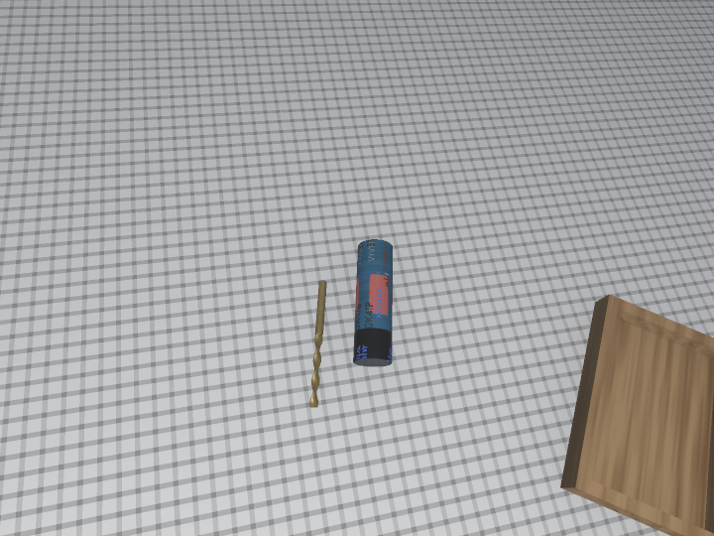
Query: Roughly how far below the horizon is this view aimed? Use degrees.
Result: approximately 65 deg
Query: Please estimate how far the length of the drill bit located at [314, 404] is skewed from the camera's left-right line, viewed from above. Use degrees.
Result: approximately 88 deg
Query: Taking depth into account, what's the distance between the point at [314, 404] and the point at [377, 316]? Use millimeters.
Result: approximately 57 millimetres
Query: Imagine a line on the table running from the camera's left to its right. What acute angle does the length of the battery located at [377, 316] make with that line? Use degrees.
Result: approximately 88 deg
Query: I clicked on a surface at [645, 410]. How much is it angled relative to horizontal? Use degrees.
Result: approximately 0 deg
